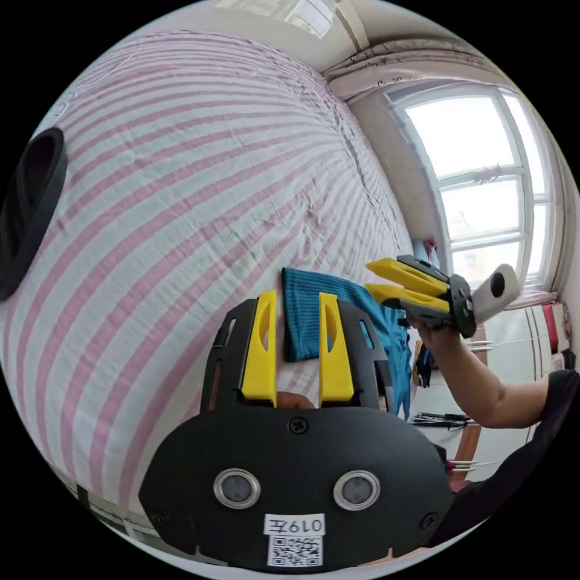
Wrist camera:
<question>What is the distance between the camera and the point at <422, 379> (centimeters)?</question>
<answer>~107.1 centimeters.</answer>
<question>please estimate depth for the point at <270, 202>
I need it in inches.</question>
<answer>~9.1 inches.</answer>
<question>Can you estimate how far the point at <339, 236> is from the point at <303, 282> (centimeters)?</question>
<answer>~18.3 centimeters.</answer>
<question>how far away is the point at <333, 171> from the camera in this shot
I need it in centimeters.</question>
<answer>~42.3 centimeters.</answer>
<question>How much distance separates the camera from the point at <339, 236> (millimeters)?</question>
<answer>~381 millimeters.</answer>
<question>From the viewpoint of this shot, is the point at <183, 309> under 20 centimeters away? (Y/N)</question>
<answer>Y.</answer>
